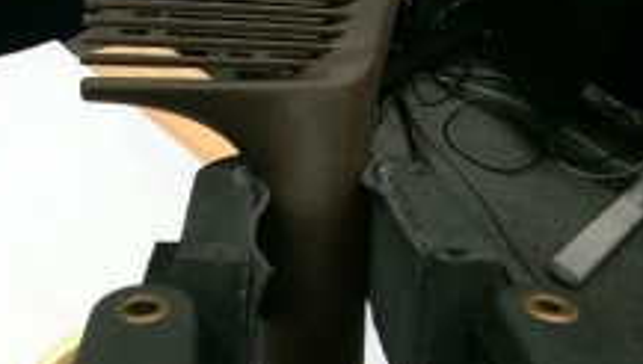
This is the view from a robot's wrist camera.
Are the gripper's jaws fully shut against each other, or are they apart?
Apart, partly open around an object

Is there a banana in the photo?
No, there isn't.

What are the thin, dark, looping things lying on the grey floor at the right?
Cables

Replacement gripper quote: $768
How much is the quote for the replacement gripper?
The replacement gripper is quoted at $768.

Please report the distance between the lens and the surface at (x=315, y=152). (in m)
0.090 meters

The surface at (x=57, y=51) to the surface at (x=638, y=244), how far, in m?
1.383 meters

Now determine: the surface at (x=10, y=344) or the comb at (x=282, y=7), which is farther from the camera?
the surface at (x=10, y=344)

